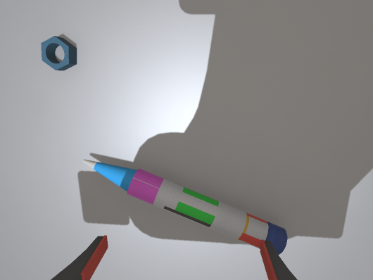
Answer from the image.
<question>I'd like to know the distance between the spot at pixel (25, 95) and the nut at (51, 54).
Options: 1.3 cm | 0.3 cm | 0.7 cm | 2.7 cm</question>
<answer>2.7 cm</answer>
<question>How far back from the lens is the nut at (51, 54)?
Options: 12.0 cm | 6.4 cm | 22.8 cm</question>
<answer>12.0 cm</answer>
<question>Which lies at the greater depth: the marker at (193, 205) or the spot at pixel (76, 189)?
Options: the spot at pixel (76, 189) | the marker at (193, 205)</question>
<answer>the spot at pixel (76, 189)</answer>
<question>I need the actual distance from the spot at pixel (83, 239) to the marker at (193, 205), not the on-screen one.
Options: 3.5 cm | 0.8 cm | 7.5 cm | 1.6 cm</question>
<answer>7.5 cm</answer>
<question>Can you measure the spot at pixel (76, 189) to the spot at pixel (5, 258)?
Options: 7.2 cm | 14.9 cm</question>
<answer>7.2 cm</answer>
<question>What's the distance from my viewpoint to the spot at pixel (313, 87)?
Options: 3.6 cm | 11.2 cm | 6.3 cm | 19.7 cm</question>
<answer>11.2 cm</answer>
